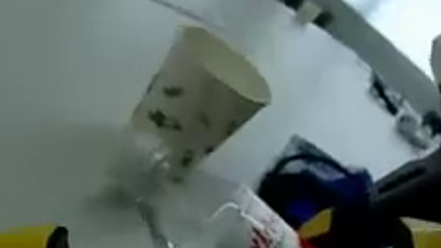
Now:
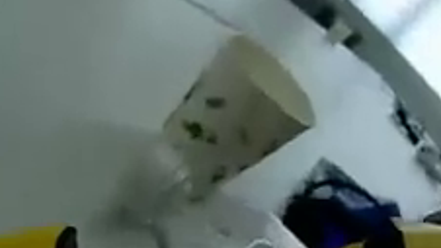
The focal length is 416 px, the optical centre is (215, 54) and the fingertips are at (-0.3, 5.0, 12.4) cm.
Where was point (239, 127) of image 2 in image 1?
[199, 112]
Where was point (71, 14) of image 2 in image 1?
[38, 25]
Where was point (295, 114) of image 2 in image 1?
[249, 94]
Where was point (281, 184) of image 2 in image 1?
[256, 162]
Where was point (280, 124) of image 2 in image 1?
[235, 105]
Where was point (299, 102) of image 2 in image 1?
[254, 83]
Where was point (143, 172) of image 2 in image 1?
[124, 157]
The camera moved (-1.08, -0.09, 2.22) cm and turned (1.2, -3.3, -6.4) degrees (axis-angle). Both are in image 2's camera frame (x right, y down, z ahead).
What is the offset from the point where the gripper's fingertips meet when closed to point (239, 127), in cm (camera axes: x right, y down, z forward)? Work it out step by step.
Same point in image 1: (199, 112)
Lens distortion: small
Corrected for the turn = (199, 112) rotated by (-1.2, 3.3, 6.4) degrees = (216, 120)
Disparity in x = 216 − 239 = -23 px
Pixels from centre = 216 − 215 = 1 px
Depth = (focal length × move right − pixels from centre × move ahead) / disparity = (416 × (-1.08) − 1 × 2.22) / (-23) = (-449.28 − 2.22) / (-23) = -451.5 / (-23) = 19.6 cm
Right of the camera = (x − centre x) × depth / focal length = (239 − 215) × 19.6 / 416 = 1.1 cm
Down from the camera = (y − centre y) × depth / focal length = (127 − 54) × 19.6 / 416 = 3.4 cm
Offset = (right, down, depth) − fingertips = (1.1, 3.4, 19.6) − (-0.3, 5.0, 12.4) = (1.4, -1.6, 7.2) cm
If I closed now, would that point be between the fingertips? no
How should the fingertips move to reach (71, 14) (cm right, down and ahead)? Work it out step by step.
Same point in image 1: (38, 25)
Lens distortion: too large to triangulate
Depth by eye ≈ 29.1 cm
Right of the camera ≈ -10.6 cm
Down from the camera ≈ -2.9 cm
Offset = (right, down, depth) − fingertips = (-10.6, -2.9, 29.1) − (-0.3, 5.0, 12.4) = (-10.3, -7.9, 16.7) cm
If I closed now, would that point be between the fingertips? no
